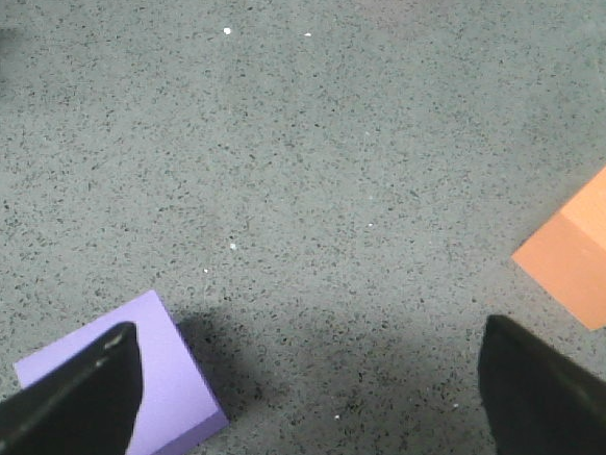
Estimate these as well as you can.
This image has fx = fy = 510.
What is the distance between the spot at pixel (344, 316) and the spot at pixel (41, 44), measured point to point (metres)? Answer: 0.275 meters.
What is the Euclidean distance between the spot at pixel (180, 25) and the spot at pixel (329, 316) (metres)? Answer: 0.235 meters.
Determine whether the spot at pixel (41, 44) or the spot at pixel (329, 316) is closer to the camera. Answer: The spot at pixel (329, 316).
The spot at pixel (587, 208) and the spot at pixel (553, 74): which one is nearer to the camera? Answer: The spot at pixel (587, 208).
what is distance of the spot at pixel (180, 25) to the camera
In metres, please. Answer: 0.369 meters.
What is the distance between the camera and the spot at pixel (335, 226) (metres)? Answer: 0.309 meters.
